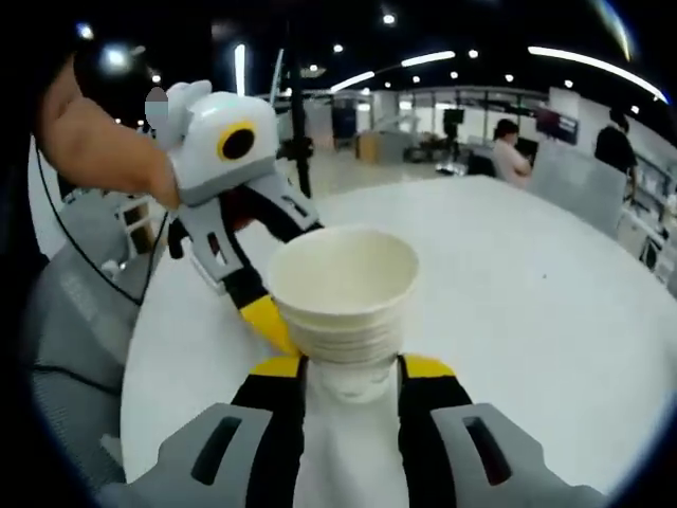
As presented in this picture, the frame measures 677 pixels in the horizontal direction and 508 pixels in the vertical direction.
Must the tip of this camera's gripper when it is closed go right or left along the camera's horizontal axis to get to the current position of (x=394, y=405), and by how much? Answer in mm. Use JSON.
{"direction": "right", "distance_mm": 24}

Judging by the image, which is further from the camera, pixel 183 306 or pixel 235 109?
pixel 183 306

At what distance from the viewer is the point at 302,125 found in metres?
0.570

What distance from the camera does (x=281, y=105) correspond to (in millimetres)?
4908

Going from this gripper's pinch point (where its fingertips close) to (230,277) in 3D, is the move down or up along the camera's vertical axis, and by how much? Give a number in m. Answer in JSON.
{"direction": "up", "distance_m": 0.043}

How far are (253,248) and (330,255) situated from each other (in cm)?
28.8

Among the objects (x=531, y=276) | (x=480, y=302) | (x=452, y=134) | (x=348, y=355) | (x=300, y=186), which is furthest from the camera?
(x=452, y=134)

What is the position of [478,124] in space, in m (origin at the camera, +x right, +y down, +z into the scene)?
(3.067, -3.163, 3.978)

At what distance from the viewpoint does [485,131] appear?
396.8cm

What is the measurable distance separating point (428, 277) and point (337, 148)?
613.5 cm

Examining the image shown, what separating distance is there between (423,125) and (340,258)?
6.128 meters

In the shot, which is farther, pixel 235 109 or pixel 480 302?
pixel 480 302

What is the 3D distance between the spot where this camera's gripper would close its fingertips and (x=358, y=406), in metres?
0.064

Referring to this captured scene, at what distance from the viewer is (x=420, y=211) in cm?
47.2

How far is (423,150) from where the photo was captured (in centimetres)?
485.0

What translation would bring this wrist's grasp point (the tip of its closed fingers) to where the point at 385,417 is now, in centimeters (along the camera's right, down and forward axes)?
(1.6, 6.6, 1.0)

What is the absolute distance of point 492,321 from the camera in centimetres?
20.6

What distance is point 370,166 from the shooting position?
15.801 feet

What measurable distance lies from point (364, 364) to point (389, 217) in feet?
1.240

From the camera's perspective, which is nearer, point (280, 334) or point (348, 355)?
point (348, 355)

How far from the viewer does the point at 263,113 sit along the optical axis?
0.358ft

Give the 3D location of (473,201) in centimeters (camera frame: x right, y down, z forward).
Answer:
(34.0, -15.4, 53.6)

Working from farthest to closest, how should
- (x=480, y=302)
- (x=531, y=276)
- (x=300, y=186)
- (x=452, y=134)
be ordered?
(x=452, y=134), (x=300, y=186), (x=531, y=276), (x=480, y=302)

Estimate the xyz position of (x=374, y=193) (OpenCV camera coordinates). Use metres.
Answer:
(0.069, -0.173, 0.584)

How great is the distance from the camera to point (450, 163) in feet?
14.474

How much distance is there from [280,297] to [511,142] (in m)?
2.217

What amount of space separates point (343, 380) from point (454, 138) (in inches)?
199.25
